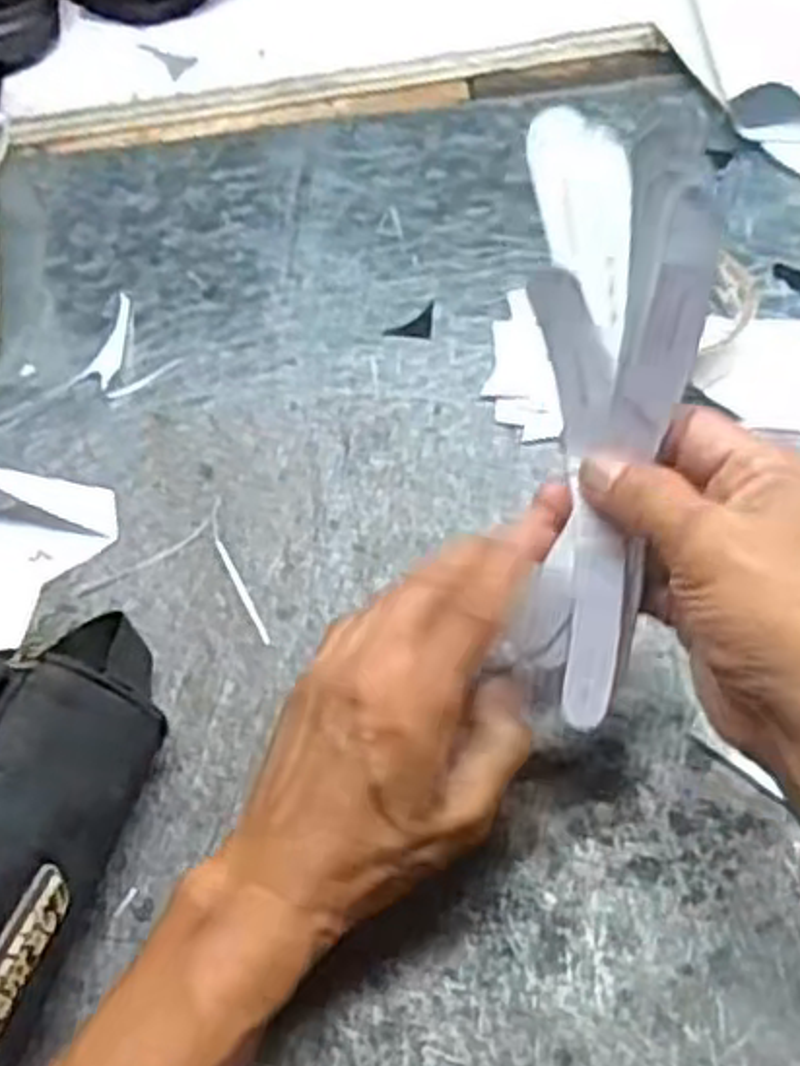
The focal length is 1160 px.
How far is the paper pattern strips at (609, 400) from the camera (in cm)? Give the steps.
Opposite edges: (601, 126), (574, 737)
Physical span ≈ 20.4 cm
Span in pixels = √((601 - 574)² + (737 - 126)²) = 612 px
Depth = focal length · physical span / span in pixels = 1160 · 20.4 / 612 = 38.7 cm
